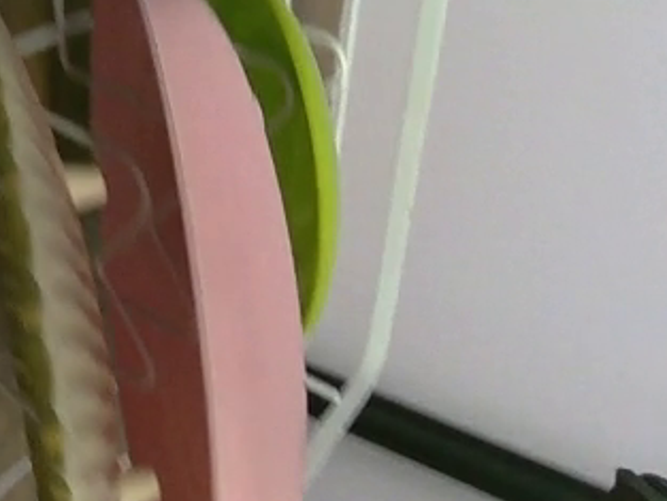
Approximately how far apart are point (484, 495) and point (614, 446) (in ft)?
0.317

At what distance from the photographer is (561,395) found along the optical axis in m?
0.619

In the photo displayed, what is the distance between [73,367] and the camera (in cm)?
14.7

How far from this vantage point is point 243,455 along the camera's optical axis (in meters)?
0.171

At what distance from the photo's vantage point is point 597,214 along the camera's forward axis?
554 mm

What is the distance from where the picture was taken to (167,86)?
0.166m

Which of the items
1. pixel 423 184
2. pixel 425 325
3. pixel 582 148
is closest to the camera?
pixel 582 148

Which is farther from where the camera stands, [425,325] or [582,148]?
[425,325]

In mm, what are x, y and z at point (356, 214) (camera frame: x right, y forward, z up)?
(16, 624, 27)

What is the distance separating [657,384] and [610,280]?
3.12 inches

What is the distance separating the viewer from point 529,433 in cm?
64.4

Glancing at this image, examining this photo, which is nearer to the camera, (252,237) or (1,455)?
(252,237)

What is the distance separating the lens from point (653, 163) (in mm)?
528

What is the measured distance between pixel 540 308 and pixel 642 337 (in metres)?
0.064

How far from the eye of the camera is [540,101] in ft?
1.763

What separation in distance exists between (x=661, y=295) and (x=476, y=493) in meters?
0.198

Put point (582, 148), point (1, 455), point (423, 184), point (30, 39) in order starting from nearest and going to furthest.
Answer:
point (30, 39), point (1, 455), point (582, 148), point (423, 184)

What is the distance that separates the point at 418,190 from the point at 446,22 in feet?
0.388

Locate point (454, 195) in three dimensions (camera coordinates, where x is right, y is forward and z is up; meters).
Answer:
(0.081, 0.587, 0.038)

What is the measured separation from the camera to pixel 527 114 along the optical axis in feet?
1.783

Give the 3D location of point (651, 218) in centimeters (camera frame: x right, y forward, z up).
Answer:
(19.0, 54.2, 2.0)

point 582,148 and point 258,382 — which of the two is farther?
point 582,148

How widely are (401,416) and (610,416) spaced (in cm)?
14.7
